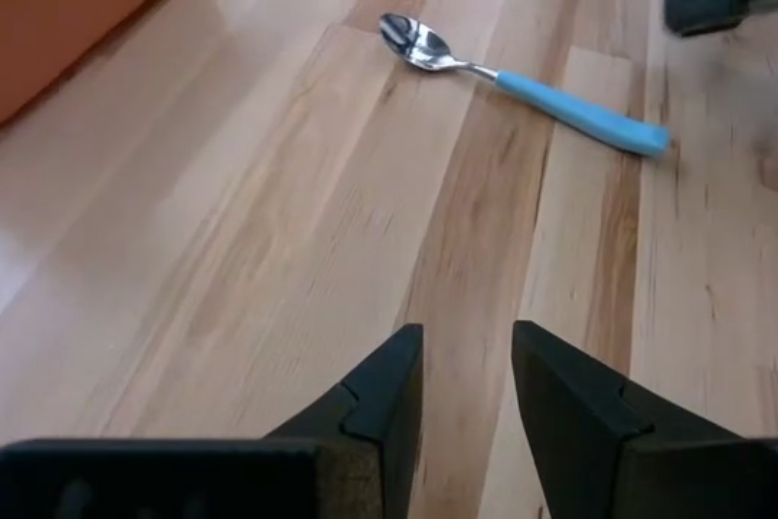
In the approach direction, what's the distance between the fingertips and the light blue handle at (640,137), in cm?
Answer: 12.7
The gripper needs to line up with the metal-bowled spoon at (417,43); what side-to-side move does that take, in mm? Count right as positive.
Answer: -18
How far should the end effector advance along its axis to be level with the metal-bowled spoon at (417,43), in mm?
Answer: 167
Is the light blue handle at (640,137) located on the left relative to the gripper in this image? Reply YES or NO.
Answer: NO
